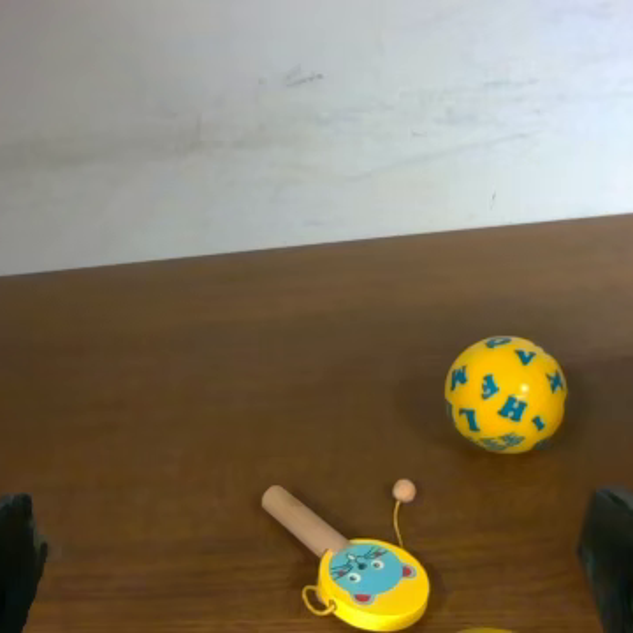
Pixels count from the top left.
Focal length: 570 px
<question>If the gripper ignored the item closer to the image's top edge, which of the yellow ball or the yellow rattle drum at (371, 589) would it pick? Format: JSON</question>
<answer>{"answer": "the yellow rattle drum"}</answer>
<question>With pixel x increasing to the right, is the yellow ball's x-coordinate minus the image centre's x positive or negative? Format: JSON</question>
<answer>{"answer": "positive"}</answer>
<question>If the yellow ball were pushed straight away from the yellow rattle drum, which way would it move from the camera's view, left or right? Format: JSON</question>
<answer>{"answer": "right"}</answer>
